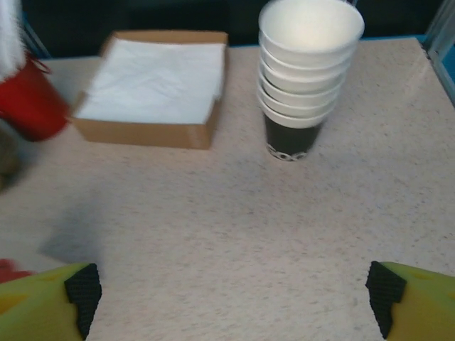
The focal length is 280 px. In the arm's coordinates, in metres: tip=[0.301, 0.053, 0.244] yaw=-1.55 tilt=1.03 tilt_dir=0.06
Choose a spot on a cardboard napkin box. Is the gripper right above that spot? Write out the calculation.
Cardboard napkin box: at (190, 136)
Where the gripper would land: (249, 327)
Offset right in the image: about -0.071 m
Offset up in the image: about 0.237 m
Image right, in the arm's axes = (cos(yaw), sin(yaw)) = (cos(-1.55), sin(-1.55)) = (0.021, -1.000)
Image up, in the arm's axes = (-sin(yaw), cos(yaw)) = (1.000, 0.021)
Move = offset right * image right + offset up * image up = -0.071 * (0.021, -1.000) + 0.237 * (1.000, 0.021) = (0.236, 0.076) m
Target = tip + move = (0.301, 0.053) + (0.236, 0.076) = (0.537, 0.129) m
Length of the move = sqrt(0.236^2 + 0.076^2) = 0.248 m
Lined up (within 0.02 m)? 0.248 >= 0.02, so no
